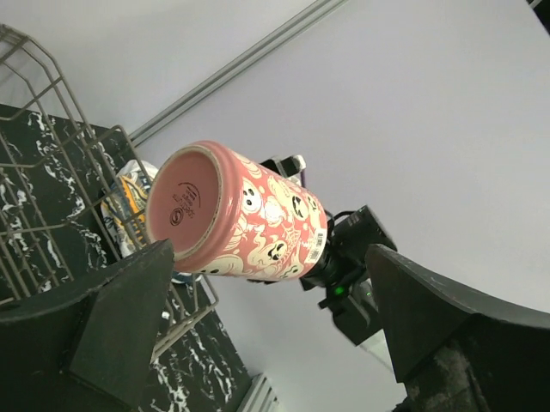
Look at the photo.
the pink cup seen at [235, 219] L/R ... left
